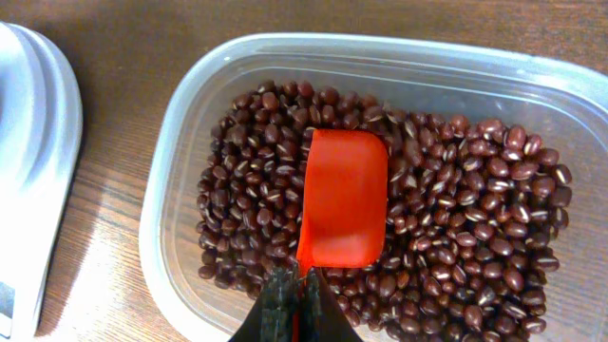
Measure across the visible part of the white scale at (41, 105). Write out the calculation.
Physical span ≈ 19.6 cm
Edges: (41, 35), (41, 303)
Span in pixels = 303 - 35 = 268 px
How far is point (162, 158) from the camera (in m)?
0.120
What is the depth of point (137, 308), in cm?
20.6
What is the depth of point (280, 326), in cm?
6.1
